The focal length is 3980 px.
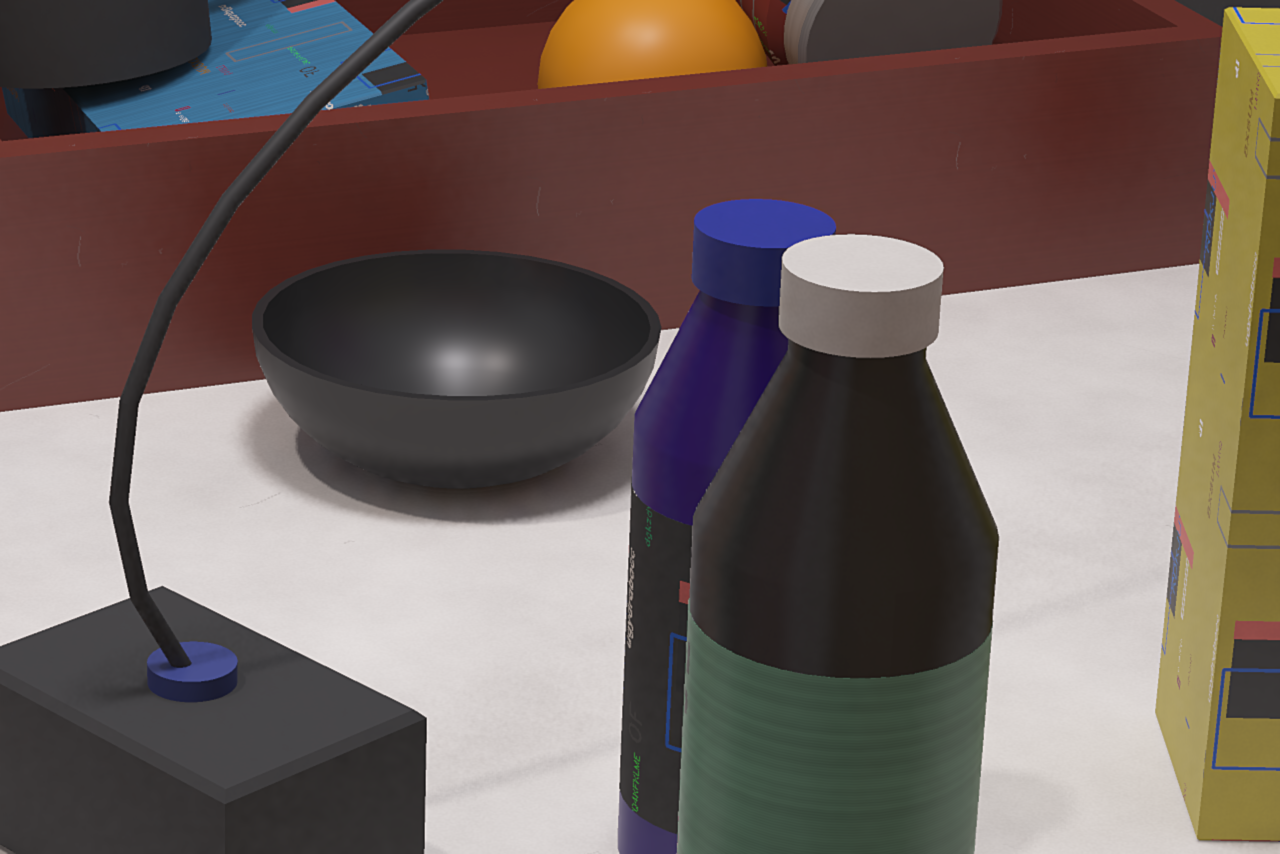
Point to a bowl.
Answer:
(455, 351)

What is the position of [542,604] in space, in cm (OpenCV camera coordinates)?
(-2.5, 4.5, 101.2)

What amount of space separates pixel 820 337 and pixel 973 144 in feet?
1.59

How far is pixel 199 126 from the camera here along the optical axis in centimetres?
111.5

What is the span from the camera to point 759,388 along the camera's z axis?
0.83m

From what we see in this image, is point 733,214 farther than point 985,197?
No

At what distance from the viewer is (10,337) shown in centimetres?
110.6

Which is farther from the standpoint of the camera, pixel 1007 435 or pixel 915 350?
pixel 1007 435

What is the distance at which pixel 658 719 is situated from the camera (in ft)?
2.84

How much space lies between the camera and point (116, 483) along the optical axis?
840 mm

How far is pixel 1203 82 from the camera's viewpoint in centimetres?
123.4

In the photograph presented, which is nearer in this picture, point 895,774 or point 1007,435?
point 895,774

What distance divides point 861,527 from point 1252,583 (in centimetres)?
17.7

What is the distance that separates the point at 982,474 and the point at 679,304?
5.17 inches

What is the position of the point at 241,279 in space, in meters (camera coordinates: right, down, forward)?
(-0.113, -0.042, 1.127)

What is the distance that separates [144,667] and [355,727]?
0.177 feet

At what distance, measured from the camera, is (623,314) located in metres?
1.11

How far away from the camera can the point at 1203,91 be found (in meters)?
1.24
